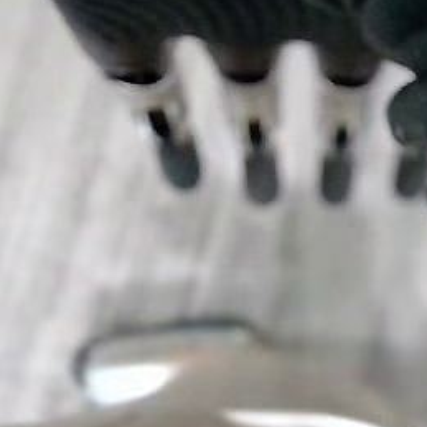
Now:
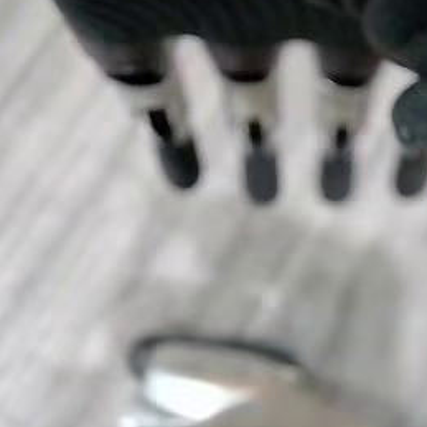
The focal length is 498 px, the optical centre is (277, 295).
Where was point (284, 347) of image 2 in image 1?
[232, 313]
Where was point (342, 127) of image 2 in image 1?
on the gripper
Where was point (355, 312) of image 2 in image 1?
[297, 261]
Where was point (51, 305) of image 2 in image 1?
out of view
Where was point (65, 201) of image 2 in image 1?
out of view
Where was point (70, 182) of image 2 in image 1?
out of view
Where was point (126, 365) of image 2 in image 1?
[76, 373]
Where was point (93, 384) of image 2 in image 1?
[48, 401]
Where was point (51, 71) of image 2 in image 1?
out of view
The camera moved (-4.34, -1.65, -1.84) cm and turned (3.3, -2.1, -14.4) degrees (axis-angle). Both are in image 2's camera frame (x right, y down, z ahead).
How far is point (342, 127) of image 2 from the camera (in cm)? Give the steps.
Same point in image 1: it moves with the camera, so can't triangulate
Depth by eye ~ 15.0 cm
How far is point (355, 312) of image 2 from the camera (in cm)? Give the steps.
Same point in image 1: (297, 261)
Lens distortion: small
Corrected for the turn = (297, 261) rotated by (-3.3, 2.1, 14.4) degrees = (319, 298)
Parallax in x = 319 - 355 = -36 px
Pixels from centre = 319 - 277 = 42 px
Depth = (focal length * move right - pixels from centre * move ahead) / parallax = (498 * (-4.34) - 42 * (-1.84)) / (-36) = (-2161.32 - (-77.28)) / (-36) = -2084.04 / (-36) = 57.9 cm
